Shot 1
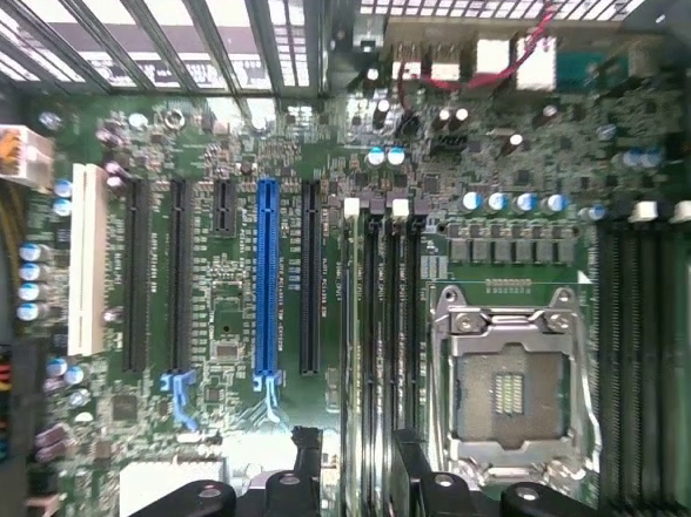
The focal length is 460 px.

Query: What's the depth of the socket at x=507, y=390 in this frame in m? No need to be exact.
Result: 0.22 metres
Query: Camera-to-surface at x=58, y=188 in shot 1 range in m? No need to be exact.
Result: 0.21 metres
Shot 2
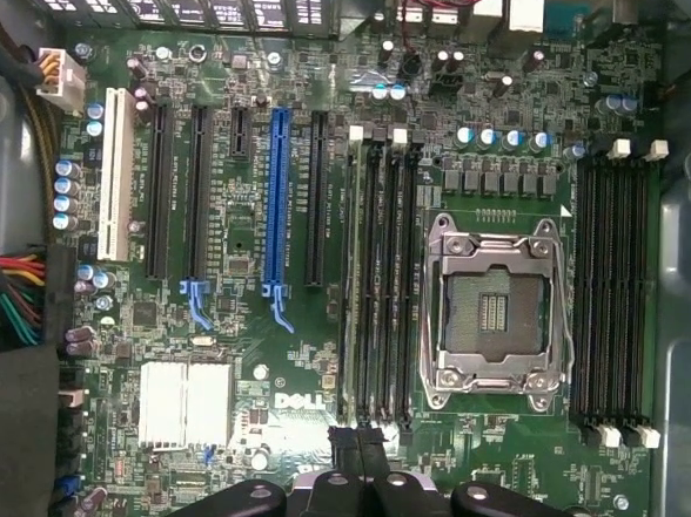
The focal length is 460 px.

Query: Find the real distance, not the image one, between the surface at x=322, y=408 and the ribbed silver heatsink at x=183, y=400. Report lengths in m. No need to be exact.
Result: 0.07 metres
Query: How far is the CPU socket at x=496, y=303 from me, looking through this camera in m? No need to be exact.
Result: 0.24 metres
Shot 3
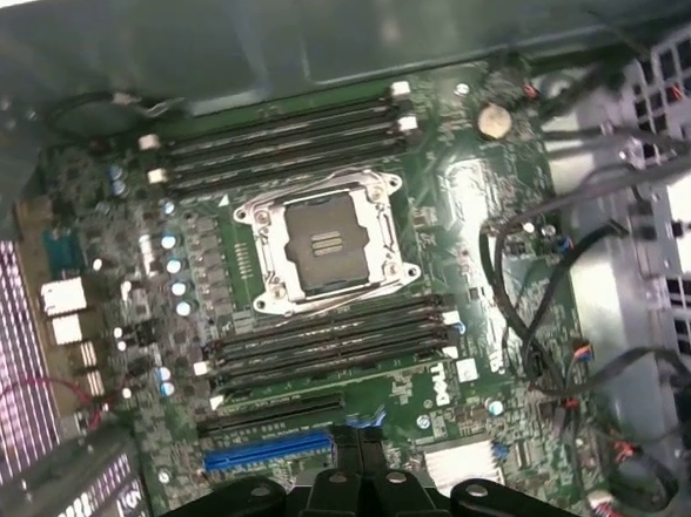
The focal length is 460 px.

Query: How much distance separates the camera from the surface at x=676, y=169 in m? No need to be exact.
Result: 0.21 metres
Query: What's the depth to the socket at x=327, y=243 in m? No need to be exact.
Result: 0.28 metres
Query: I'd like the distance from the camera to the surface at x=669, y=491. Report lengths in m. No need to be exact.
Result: 0.27 metres
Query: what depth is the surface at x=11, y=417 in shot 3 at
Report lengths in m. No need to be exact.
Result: 0.21 metres
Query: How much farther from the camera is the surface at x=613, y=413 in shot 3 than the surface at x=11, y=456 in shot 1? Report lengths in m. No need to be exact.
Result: 0.12 metres
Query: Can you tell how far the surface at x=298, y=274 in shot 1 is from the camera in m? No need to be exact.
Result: 0.22 metres
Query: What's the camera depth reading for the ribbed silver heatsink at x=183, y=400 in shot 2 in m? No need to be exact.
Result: 0.23 metres
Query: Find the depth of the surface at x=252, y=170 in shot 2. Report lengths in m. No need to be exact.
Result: 0.24 metres
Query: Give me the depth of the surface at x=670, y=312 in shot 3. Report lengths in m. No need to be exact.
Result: 0.30 metres
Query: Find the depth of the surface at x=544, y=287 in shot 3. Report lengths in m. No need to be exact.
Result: 0.29 metres
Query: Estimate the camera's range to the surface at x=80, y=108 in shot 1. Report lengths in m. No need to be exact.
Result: 0.22 metres
